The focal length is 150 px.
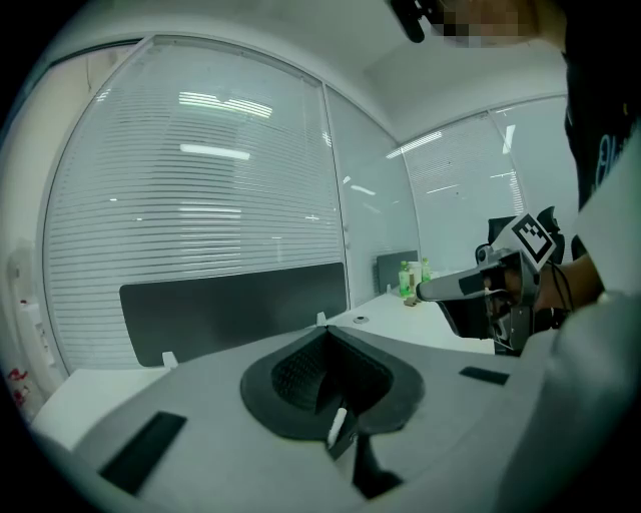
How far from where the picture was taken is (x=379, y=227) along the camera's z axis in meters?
0.995

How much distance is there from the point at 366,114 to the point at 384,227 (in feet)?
3.837

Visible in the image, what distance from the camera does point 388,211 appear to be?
3.635 feet

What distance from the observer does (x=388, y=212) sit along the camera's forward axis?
110.7cm

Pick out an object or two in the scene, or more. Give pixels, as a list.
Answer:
- white stick (338, 426)

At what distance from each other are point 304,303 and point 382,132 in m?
1.786

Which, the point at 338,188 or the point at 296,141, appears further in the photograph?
the point at 338,188

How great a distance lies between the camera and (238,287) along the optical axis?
41.2cm

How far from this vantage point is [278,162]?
22.37 inches

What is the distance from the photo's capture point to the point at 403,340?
404mm

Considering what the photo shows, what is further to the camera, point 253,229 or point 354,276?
point 354,276

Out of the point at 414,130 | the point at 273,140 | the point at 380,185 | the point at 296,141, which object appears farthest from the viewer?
the point at 414,130

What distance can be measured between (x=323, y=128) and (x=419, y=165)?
139.5 centimetres

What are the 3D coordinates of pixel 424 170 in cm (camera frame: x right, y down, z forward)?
(118.7, -96.1, 144.4)

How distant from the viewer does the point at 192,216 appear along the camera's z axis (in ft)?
1.207

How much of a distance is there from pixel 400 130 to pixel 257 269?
86.68 inches

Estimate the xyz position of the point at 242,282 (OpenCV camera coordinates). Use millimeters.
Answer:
(-240, 88, 421)

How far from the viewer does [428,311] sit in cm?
56.7
